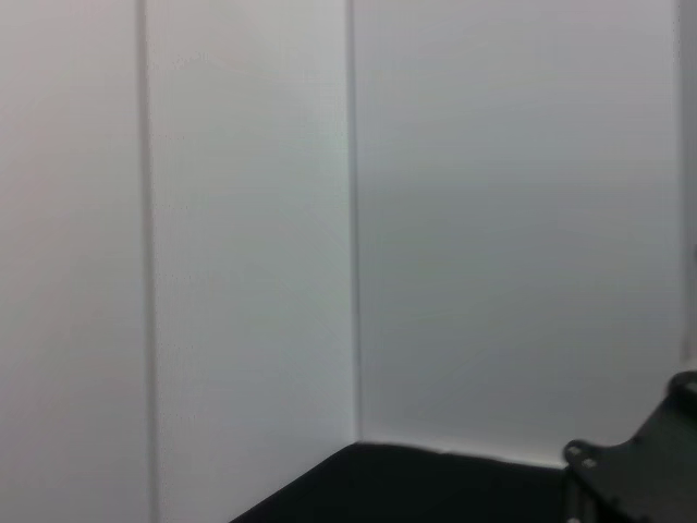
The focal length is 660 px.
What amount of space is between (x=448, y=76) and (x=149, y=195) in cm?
49.7

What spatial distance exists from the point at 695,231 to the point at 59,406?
0.69 m

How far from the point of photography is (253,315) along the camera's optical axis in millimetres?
651

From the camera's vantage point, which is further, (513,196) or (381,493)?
(513,196)

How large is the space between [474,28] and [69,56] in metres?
0.56

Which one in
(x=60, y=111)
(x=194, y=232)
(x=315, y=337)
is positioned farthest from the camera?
(x=315, y=337)

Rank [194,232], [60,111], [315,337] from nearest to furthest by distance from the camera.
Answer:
[60,111] → [194,232] → [315,337]

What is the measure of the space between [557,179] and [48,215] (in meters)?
0.61

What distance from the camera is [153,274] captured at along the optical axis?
1.738ft

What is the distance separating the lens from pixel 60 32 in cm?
46.3

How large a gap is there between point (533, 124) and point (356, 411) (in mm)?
427

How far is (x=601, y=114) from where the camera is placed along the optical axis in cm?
81.4

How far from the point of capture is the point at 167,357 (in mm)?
544

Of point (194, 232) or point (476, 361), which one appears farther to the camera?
point (476, 361)

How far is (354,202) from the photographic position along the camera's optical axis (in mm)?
868

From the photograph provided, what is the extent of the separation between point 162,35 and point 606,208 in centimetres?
55.0

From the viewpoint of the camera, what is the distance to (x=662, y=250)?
31.08 inches

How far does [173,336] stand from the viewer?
1.806ft

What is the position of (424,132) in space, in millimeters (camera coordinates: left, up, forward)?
(-111, 177, 889)

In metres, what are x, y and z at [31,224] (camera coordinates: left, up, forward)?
(0.201, 0.026, 0.433)

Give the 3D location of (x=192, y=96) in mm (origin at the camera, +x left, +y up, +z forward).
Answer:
(129, 146, 576)

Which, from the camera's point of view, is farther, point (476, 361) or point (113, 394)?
point (476, 361)

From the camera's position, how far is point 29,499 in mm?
433
